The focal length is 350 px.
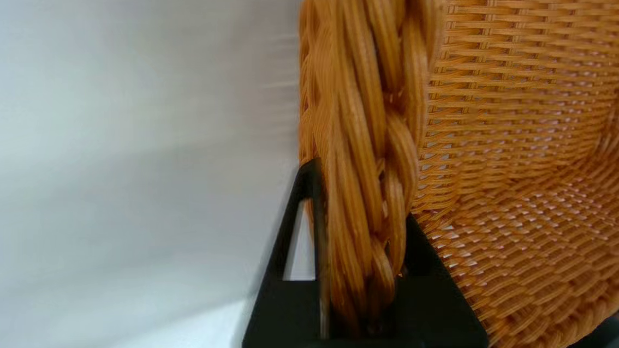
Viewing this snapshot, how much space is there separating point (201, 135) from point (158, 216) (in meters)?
0.046

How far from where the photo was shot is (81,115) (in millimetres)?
140

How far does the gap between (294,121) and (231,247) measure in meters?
0.079

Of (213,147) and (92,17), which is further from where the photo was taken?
(213,147)

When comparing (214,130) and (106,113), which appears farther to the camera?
(214,130)

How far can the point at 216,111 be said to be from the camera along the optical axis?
0.160 meters

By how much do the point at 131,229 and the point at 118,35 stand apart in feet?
0.285

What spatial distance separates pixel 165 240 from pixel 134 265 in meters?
0.020

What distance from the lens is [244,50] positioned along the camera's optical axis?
154 mm

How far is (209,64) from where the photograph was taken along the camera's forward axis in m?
0.151

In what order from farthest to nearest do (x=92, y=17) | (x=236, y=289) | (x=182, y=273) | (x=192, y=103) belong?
(x=236, y=289) → (x=182, y=273) → (x=192, y=103) → (x=92, y=17)

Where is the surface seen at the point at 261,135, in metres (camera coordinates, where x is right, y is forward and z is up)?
(-0.023, 0.175, 0.019)

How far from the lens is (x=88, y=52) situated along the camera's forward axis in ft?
0.432

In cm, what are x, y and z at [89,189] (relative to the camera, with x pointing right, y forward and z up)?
(-9.5, 15.3, -0.7)

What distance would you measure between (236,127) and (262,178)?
0.103 ft

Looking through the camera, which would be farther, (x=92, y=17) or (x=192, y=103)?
(x=192, y=103)

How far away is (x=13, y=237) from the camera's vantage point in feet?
0.487

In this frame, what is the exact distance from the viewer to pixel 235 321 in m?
0.225

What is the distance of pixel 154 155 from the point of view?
6.21 inches

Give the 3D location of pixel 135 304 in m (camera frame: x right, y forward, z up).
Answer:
(-0.094, 0.188, -0.070)

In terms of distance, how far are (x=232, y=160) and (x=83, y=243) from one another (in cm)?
7.8

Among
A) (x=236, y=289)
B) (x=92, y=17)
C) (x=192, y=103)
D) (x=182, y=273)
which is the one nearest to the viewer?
(x=92, y=17)

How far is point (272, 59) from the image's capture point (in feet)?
0.527
